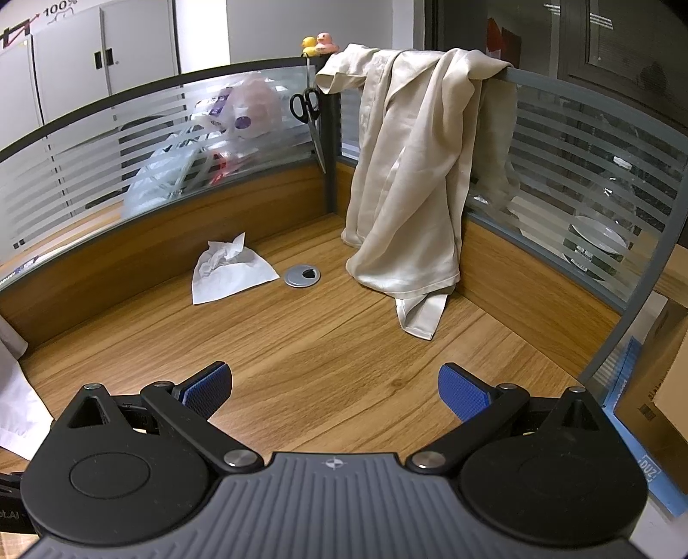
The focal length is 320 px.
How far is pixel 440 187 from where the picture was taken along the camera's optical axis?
357 millimetres

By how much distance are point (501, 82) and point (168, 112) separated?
0.449 metres

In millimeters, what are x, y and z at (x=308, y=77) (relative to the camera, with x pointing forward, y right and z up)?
(443, -44, 365)

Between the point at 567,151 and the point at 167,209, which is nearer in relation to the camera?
the point at 567,151

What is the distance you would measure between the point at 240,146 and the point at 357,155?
195 millimetres

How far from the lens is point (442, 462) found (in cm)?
5.5

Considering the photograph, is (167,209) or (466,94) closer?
(466,94)

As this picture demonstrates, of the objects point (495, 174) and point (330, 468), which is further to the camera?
point (495, 174)

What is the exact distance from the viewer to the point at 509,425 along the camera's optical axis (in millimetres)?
70

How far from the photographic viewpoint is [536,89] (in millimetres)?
224

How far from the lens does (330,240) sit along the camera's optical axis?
55.5 centimetres

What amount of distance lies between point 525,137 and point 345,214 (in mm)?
373

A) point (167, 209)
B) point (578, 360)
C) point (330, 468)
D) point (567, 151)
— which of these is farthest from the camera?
point (167, 209)

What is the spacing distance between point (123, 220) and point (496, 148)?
0.520 meters

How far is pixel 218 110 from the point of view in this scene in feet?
1.366

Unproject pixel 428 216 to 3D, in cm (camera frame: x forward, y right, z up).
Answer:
(37.7, 11.6, 10.1)

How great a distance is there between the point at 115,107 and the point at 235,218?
28.2 centimetres

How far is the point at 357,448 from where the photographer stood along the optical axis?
290mm

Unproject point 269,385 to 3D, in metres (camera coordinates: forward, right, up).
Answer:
(0.349, -0.073, -0.097)

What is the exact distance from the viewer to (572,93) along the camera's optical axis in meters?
0.190

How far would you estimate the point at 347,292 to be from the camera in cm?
45.7

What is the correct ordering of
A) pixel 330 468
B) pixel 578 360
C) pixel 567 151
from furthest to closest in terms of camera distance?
pixel 578 360, pixel 567 151, pixel 330 468

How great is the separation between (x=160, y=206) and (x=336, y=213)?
329 mm
